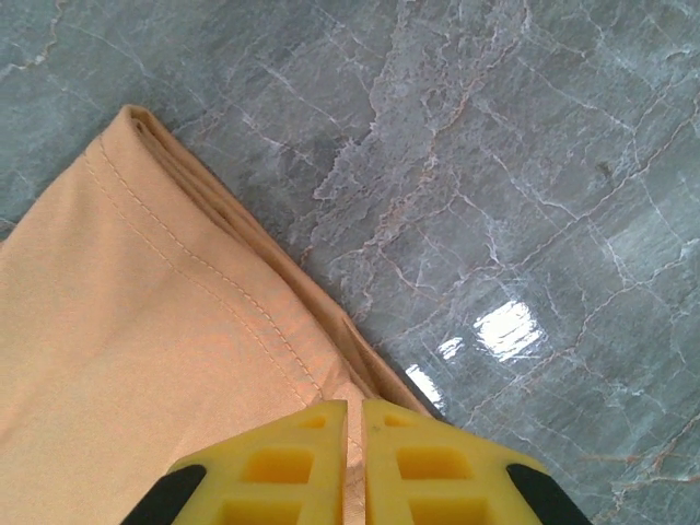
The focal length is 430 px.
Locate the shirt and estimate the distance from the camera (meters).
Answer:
(141, 362), 0.129 meters

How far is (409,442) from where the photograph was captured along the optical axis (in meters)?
0.071

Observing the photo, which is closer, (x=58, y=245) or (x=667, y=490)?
(x=58, y=245)

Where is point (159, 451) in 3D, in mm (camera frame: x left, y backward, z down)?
(64, -140, 63)

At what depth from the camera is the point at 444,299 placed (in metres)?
0.136

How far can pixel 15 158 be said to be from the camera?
12.1cm

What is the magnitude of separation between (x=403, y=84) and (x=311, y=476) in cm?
10.4

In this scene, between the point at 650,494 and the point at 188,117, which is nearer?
the point at 188,117

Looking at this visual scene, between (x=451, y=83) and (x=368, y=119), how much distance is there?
0.026 metres

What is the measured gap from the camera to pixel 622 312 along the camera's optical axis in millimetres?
140

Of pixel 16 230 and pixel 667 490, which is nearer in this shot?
pixel 16 230

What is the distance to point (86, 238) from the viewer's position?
11.3cm

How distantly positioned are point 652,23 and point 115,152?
153mm

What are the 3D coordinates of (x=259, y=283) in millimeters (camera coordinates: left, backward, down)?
(27, -121, 7)

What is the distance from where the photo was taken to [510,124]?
0.126 meters

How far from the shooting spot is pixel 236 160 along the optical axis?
0.124m

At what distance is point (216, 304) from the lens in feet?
0.406

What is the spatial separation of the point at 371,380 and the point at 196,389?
0.179ft
